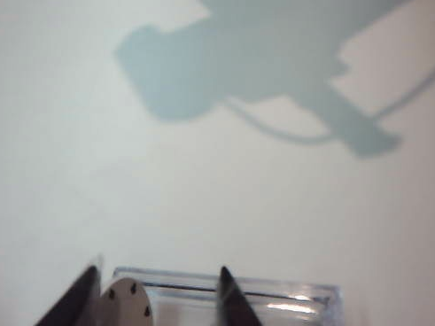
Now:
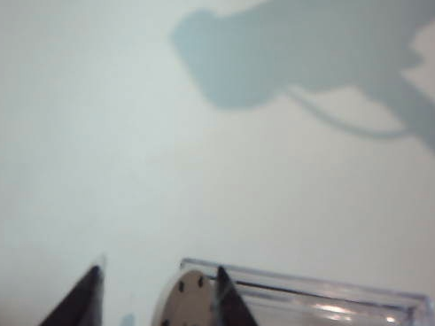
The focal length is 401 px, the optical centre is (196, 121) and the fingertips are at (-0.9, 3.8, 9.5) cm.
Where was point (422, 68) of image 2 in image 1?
[348, 76]
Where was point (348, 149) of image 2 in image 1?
[280, 155]
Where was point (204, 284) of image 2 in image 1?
[137, 291]
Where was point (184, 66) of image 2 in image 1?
[129, 81]
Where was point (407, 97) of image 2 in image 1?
[334, 104]
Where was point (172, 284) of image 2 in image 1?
[103, 292]
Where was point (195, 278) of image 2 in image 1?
[127, 285]
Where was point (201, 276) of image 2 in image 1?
[134, 283]
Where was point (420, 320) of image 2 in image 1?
[331, 309]
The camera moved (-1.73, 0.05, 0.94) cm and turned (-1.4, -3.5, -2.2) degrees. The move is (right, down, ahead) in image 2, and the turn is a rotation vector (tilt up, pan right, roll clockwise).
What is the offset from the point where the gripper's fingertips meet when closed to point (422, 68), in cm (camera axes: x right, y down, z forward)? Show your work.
Same point in image 1: (348, 76)
Lens distortion: small
Without the rotation = (348, 76) rotated by (1.4, 3.5, 2.2) degrees = (379, 71)
Shift in x = 379 − 422 = -43 px
Pixels from centre = 379 − 196 = 183 px
Depth = (focal length × move right − pixels from centre × move ahead) / shift = (401 × (-1.73) − 183 × 0.94) / (-43) = (-693.73 − 172.02) / (-43) = -865.75 / (-43) = 20.1 cm
Right of the camera = (x − centre x) × depth / focal length = (422 − 196) × 20.1 / 401 = 11.3 cm
Down from the camera = (y − centre y) × depth / focal length = (68 − 121) × 20.1 / 401 = -2.7 cm
From the fingertips = (right, down, depth) − fingertips = (11.3, -2.7, 20.1) − (-0.9, 3.8, 9.5) = (12.2, -6.5, 10.6) cm
Between the fingers? no
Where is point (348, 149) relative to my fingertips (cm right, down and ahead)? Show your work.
Same point in image 1: (280, 155)
Lens distortion: small
Without the rotation = (280, 155) rotated by (1.4, 3.5, 2.2) degrees = (305, 149)
Shift in x = 305 − 348 = -43 px
Pixels from centre = 305 − 196 = 109 px
Depth = (focal length × move right − pixels from centre × move ahead) / shift = (401 × (-1.73) − 109 × 0.94) / (-43) = (-693.73 − 102.46) / (-43) = -796.19 / (-43) = 18.5 cm
Right of the camera = (x − centre x) × depth / focal length = (348 − 196) × 18.5 / 401 = 7.0 cm
Down from the camera = (y − centre y) × depth / focal length = (149 − 121) × 18.5 / 401 = 1.3 cm
From the fingertips = (right, down, depth) − fingertips = (7.0, 1.3, 18.5) − (-0.9, 3.8, 9.5) = (7.9, -2.5, 9.0) cm
Between the fingers? no
